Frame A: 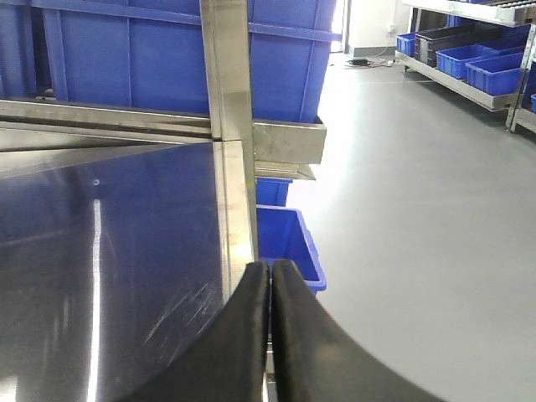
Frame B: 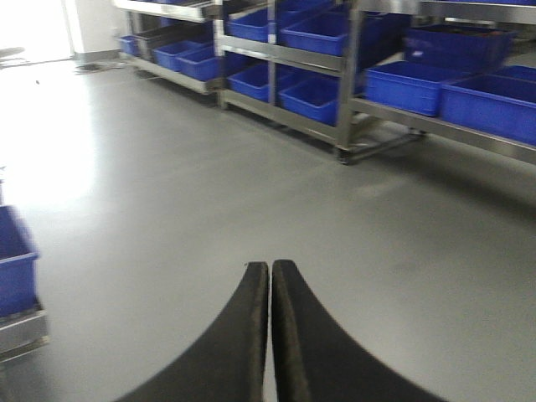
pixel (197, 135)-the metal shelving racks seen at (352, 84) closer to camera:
metal shelving racks seen at (352, 84)
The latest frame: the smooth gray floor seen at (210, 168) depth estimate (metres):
2.400
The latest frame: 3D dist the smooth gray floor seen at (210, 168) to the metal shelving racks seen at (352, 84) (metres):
0.916
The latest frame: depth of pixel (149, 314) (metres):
1.370
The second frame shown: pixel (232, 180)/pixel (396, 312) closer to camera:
pixel (396, 312)
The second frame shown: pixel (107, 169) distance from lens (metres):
2.406
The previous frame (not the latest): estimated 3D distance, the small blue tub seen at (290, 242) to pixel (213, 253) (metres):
0.838
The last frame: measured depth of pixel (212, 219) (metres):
1.892
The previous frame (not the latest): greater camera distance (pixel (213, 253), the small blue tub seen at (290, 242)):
small blue tub seen at (290, 242)
